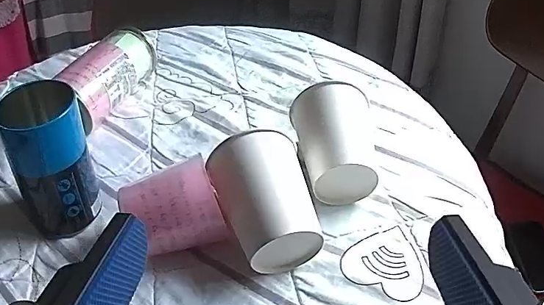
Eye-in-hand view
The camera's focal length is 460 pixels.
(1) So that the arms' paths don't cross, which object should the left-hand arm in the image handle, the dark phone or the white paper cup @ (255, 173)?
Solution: the white paper cup
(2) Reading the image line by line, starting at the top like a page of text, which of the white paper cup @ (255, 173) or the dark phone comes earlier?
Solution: the white paper cup
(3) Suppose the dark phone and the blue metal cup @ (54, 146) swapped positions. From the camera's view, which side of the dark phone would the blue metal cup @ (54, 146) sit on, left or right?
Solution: right
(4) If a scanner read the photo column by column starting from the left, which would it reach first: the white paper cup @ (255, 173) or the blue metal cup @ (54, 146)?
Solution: the blue metal cup
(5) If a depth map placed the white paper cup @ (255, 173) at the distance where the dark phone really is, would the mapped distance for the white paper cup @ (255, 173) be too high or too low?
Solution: too high
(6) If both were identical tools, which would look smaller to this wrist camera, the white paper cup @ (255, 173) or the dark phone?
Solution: the dark phone
